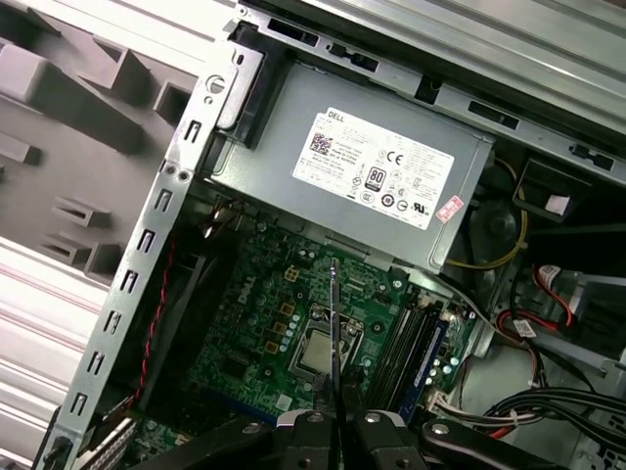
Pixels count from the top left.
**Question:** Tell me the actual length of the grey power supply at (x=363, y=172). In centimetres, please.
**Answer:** 11.5 cm

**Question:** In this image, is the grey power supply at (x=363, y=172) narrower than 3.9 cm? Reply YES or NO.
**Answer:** NO

